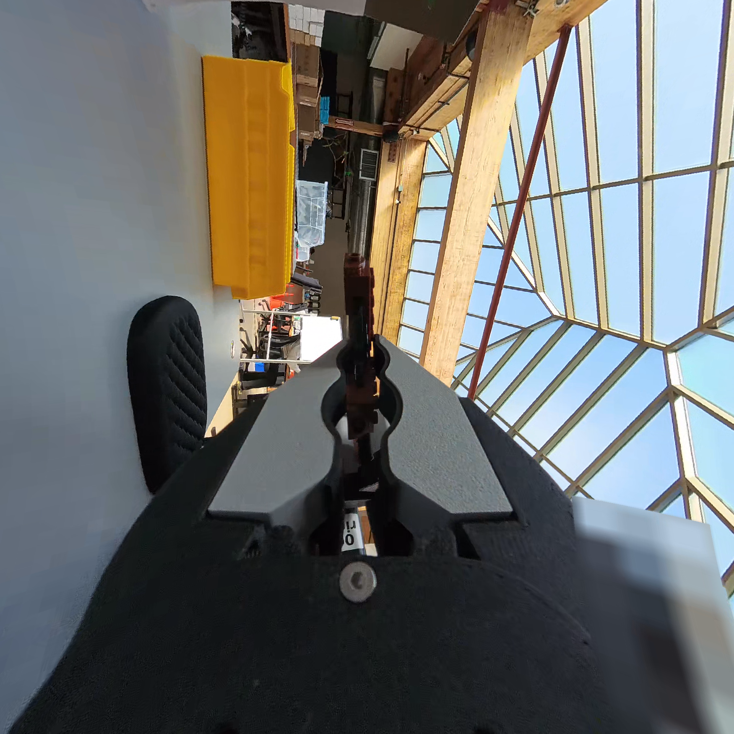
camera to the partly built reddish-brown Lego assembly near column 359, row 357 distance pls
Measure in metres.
~0.123 m
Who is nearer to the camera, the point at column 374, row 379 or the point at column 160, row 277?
The point at column 374, row 379
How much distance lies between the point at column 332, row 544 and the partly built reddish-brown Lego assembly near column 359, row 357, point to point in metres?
~0.197 m
